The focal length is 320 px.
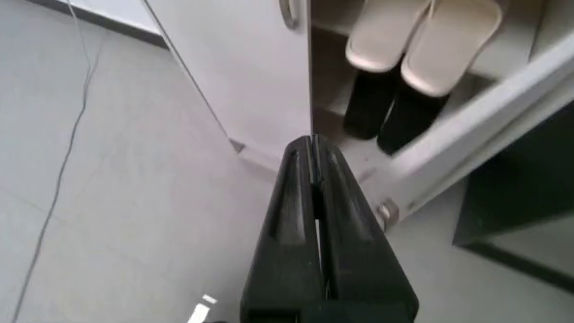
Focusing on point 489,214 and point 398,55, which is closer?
point 398,55

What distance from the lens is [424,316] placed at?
773 mm

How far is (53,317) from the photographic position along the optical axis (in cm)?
88.2

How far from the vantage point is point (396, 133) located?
1.956 ft

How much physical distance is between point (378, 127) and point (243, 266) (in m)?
0.53

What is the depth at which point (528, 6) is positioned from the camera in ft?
1.37

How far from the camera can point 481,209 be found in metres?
0.77

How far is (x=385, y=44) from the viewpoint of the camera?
41.1 cm

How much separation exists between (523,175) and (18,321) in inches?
53.15

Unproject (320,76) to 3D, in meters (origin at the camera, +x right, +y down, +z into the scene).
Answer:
(0.070, -0.182, 0.677)

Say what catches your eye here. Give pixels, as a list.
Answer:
- white slippers (418,39)

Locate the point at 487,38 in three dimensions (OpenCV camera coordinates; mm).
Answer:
(244, -151, 383)

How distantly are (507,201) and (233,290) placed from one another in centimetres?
69.6

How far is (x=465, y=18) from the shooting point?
0.39 metres

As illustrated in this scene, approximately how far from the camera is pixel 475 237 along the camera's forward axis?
0.74 metres

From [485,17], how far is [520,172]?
41.6 cm
